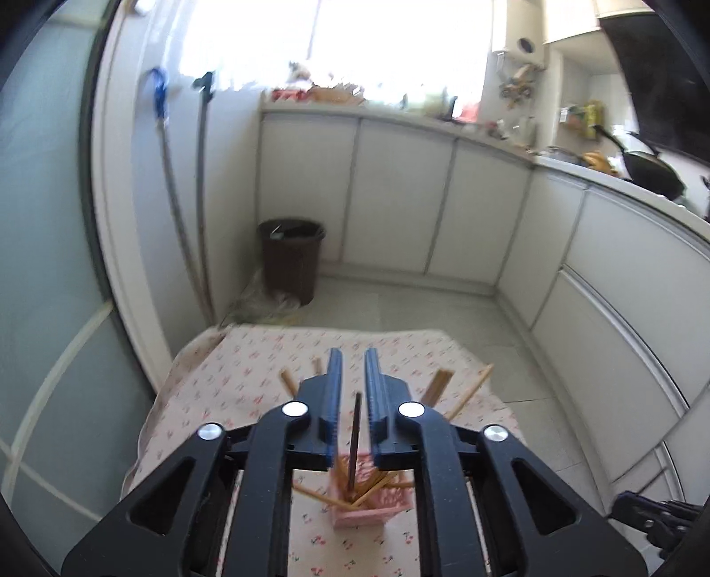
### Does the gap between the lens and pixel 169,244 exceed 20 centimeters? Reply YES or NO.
YES

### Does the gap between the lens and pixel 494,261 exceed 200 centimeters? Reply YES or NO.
NO

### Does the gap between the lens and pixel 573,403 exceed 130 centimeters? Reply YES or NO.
NO

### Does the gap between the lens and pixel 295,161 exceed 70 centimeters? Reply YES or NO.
YES

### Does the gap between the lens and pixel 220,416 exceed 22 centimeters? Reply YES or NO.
YES

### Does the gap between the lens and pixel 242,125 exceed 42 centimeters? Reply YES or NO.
YES

